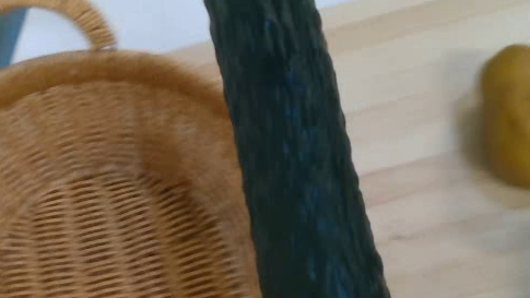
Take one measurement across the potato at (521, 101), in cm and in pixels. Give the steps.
Actual span ~ 8.5 cm
Endpoints: (521, 45), (521, 186)
Span in the image = 186 - 45 = 141 px
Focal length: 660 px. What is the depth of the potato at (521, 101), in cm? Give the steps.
Distance = focal length * actual span / span in the image = 660 * 8.5 / 141 = 39.8 cm
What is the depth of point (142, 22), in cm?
52.0
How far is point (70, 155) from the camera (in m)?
0.45
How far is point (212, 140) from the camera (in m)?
0.43
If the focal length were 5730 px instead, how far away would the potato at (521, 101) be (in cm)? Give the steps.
Distance = focal length * actual span / span in the image = 5730 * 8.5 / 141 = 345.4 cm
